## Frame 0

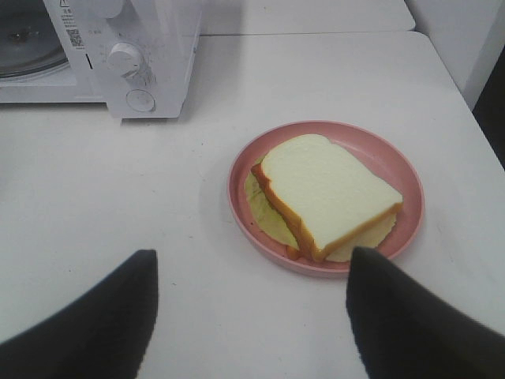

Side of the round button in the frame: left.
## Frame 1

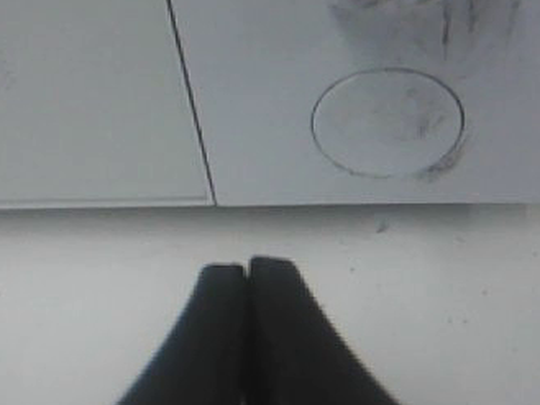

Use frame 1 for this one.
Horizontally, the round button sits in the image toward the right.
